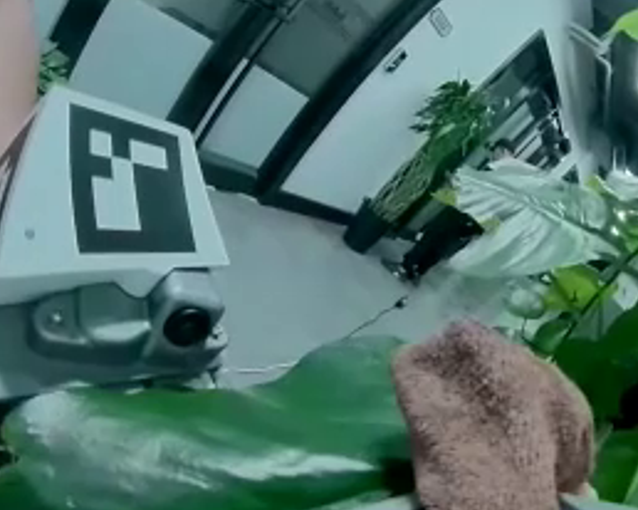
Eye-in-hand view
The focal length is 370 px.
the surface at <473, 107> camera range: 2.66 meters.
the surface at <604, 100> camera depth: 3.42 meters.
line length the surface at <290, 332> to the surface at <270, 370>: 0.32 meters.
closest to lens, the surface at <572, 92> or the surface at <565, 330>: The surface at <565, 330>.
